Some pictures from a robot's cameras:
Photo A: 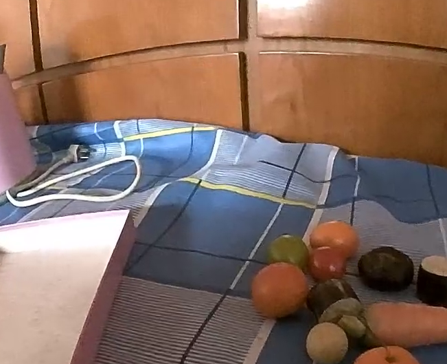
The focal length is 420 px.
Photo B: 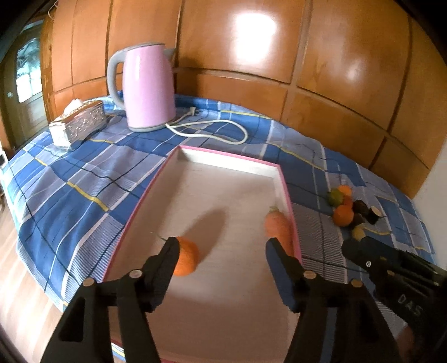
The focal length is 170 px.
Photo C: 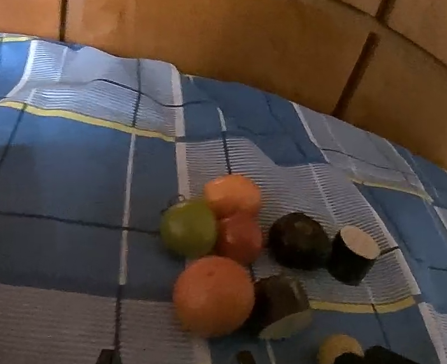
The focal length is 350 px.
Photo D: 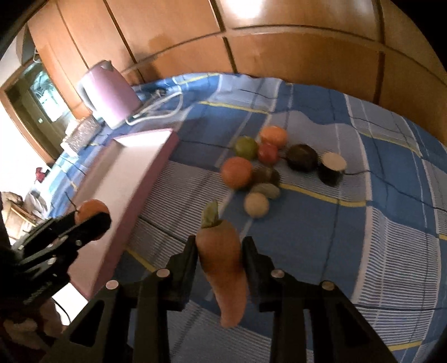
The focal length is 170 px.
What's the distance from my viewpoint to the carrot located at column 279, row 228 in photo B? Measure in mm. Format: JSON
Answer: {"result_mm": 192}
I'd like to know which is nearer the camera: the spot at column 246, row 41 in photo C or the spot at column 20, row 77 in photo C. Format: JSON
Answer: {"result": "spot at column 20, row 77 in photo C"}
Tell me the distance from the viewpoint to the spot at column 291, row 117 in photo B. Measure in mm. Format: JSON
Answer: {"result_mm": 467}
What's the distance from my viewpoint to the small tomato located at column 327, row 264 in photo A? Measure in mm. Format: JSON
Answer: {"result_mm": 304}
